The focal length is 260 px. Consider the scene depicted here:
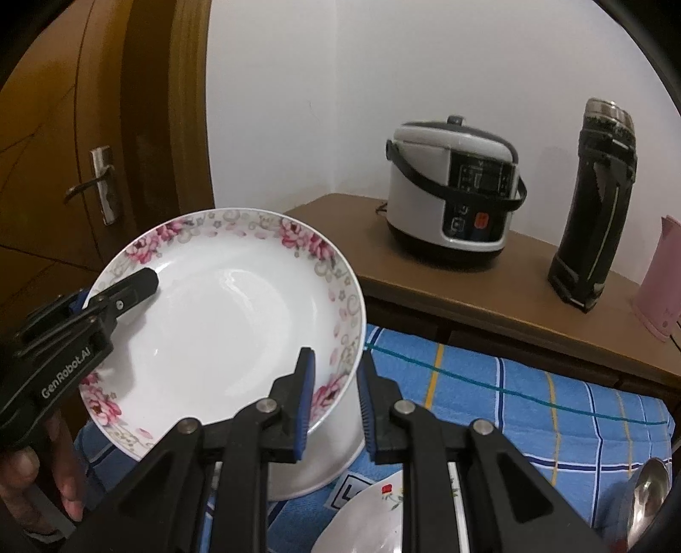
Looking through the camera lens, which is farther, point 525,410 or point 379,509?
point 525,410

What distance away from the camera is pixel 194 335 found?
0.15 m

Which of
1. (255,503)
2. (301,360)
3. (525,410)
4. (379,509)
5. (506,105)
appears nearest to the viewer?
(255,503)

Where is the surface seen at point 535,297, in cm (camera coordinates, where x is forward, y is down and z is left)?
(29.7, 1.0, -29.7)

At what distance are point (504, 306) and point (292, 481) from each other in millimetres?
305

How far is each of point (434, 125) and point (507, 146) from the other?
0.11m

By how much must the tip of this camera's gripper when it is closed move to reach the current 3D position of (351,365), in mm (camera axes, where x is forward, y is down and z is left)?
(-17, -3, -7)

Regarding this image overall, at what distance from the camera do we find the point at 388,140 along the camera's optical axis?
33.7 cm

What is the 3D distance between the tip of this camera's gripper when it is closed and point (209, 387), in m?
0.07

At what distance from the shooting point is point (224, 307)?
0.16 metres

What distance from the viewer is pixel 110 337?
4.79 inches

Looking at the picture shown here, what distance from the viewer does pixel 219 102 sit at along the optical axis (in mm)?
297

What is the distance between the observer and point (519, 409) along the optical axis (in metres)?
0.20

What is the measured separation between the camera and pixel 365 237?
44.5 cm

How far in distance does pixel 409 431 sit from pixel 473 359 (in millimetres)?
251

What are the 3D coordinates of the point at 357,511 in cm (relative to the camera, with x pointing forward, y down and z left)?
(12.6, 14.7, -1.6)

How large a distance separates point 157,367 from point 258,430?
111mm

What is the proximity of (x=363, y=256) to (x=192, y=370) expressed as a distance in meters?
0.30

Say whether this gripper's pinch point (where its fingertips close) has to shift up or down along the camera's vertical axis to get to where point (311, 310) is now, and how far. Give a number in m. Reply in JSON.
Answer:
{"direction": "up", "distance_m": 0.025}

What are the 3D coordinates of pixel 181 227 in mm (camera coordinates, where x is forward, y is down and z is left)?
(167, -47, 113)

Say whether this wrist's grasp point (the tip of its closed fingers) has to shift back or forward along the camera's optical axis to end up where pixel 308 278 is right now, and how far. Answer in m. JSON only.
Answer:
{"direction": "forward", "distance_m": 0.038}

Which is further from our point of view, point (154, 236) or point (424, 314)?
point (424, 314)

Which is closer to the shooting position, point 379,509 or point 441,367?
point 379,509

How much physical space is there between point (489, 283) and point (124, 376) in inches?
16.38

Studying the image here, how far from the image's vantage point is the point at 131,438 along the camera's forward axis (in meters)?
0.08

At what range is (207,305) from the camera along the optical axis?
160mm

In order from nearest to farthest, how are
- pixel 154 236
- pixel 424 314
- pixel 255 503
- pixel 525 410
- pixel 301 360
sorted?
pixel 255 503 → pixel 301 360 → pixel 154 236 → pixel 525 410 → pixel 424 314
